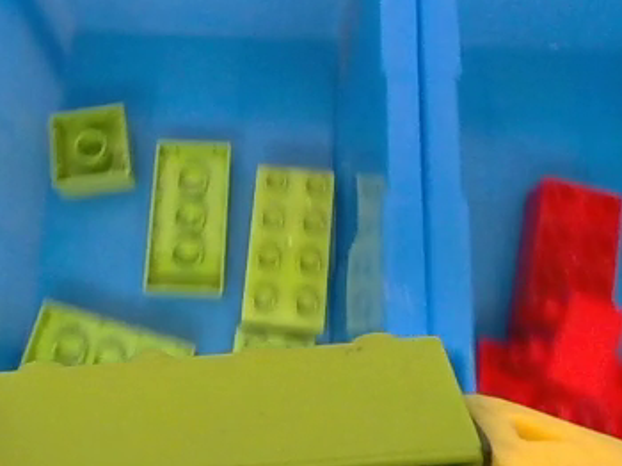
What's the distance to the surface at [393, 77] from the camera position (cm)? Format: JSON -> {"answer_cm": 20.0}
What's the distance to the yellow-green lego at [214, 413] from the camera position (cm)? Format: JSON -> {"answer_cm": 7.7}
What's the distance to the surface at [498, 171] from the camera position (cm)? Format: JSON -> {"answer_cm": 31.5}
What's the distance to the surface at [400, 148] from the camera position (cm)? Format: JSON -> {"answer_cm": 19.5}
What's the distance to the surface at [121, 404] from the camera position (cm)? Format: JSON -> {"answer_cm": 7.7}
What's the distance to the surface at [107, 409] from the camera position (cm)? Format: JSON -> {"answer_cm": 7.6}
